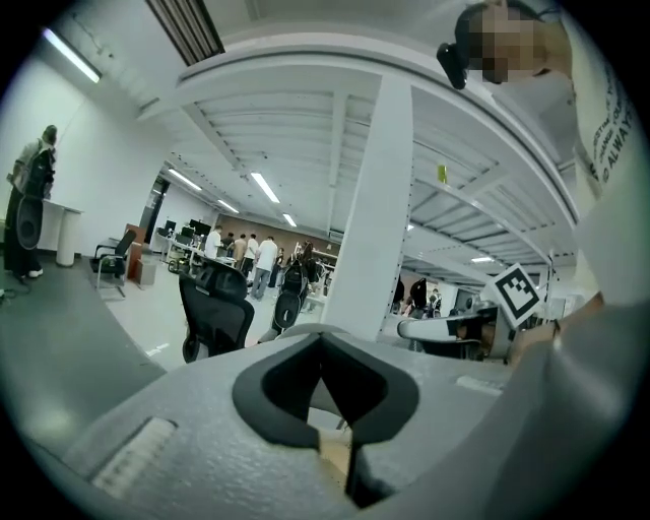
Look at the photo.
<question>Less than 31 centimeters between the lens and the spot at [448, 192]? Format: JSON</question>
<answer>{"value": false}</answer>
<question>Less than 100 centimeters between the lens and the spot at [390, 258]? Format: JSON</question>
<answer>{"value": true}</answer>
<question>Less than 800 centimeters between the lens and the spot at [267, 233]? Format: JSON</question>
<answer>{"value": true}</answer>
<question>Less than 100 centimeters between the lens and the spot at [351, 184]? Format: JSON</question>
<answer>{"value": false}</answer>
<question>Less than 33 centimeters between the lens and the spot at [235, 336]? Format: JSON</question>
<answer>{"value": false}</answer>
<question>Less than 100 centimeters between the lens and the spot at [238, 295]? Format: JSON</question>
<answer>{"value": true}</answer>
